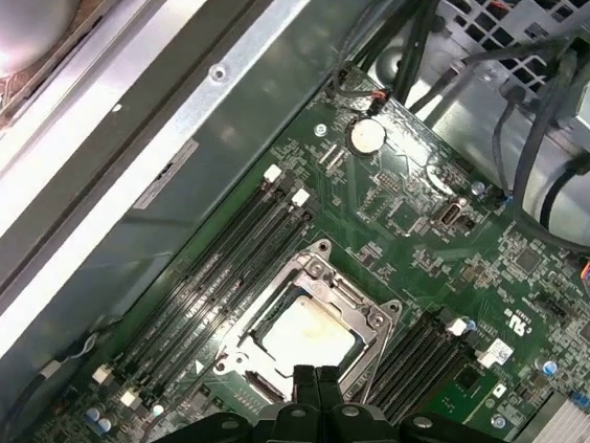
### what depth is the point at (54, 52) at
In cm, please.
26.2 cm from the camera.

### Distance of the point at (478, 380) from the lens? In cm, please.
That's 22.3 cm.

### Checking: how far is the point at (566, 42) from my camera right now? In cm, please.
Roughly 20.2 cm from the viewpoint.

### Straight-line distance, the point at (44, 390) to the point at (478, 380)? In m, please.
I'd say 0.228 m.

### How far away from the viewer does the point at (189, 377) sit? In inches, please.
Roughly 9.6 in.

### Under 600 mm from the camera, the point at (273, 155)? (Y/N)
Y

